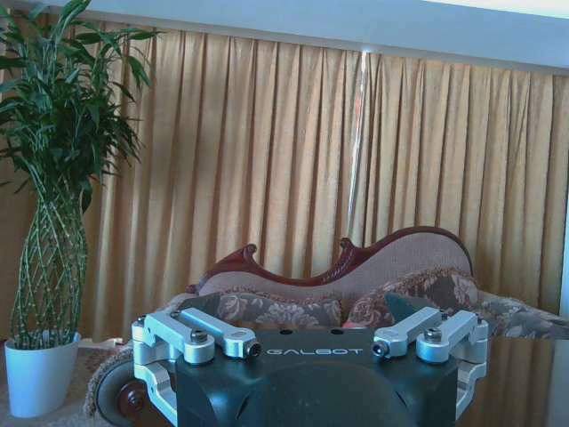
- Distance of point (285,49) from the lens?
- roughly 259.4 centimeters
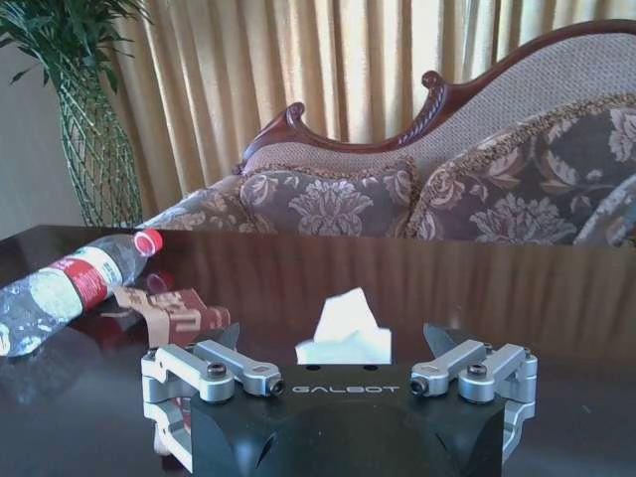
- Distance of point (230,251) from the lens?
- roughly 52.6 centimeters
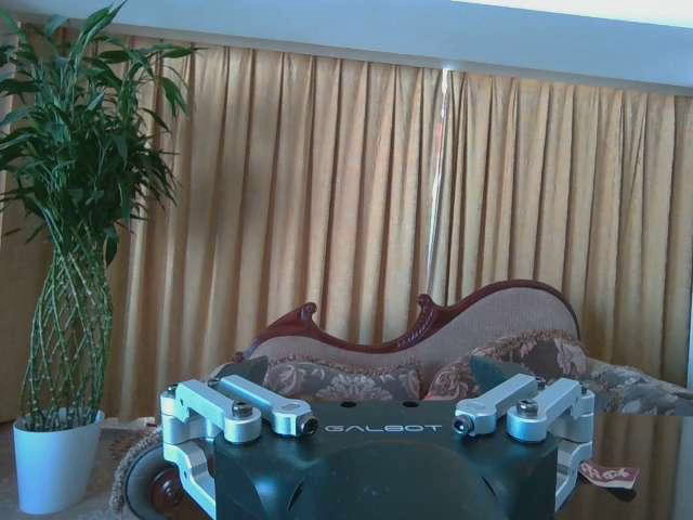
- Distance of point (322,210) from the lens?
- roughly 260.4 centimeters
